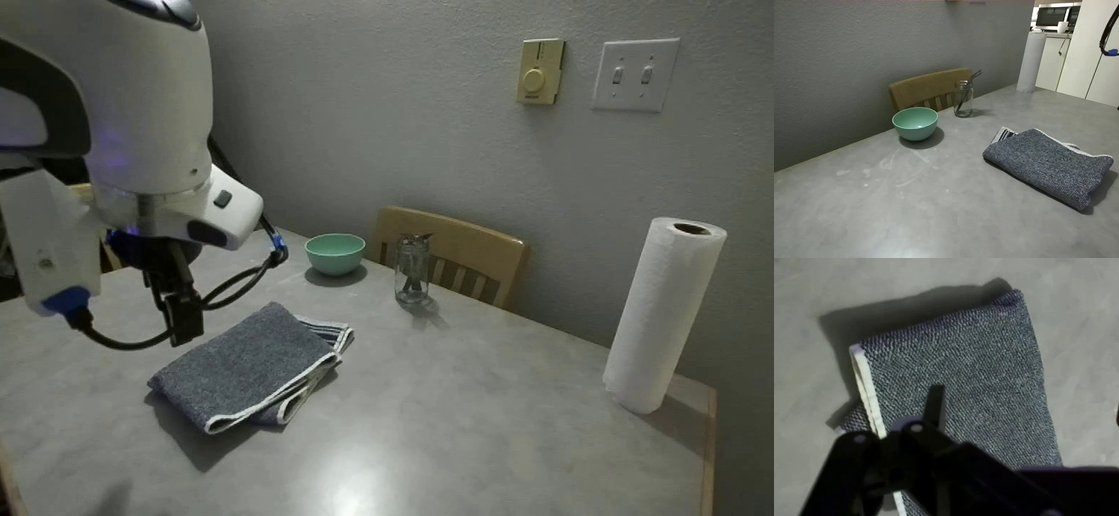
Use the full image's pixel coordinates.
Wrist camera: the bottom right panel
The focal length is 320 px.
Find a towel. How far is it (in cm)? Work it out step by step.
Position in the image: (965, 363)
Endpoints: (848, 415), (1043, 376)
Apparent span = sqrt((1043 - 848)**2 + (415 - 376)**2) = 199 px
Actual span ~ 21.3 cm
Depth = focal length * actual span / apparent span = 320 * 21.3 / 199 = 34.3 cm
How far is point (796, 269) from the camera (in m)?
0.258
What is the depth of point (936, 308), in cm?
32.3
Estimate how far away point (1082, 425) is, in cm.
49.0
